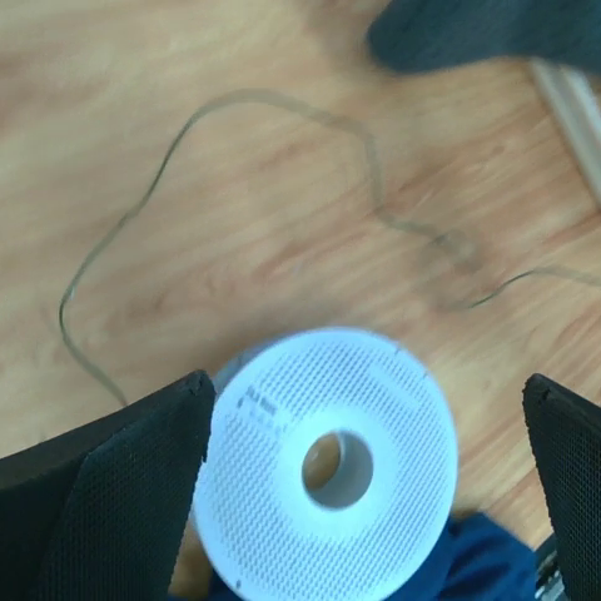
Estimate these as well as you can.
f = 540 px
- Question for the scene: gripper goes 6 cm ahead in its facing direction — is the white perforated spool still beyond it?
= yes
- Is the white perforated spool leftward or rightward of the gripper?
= left
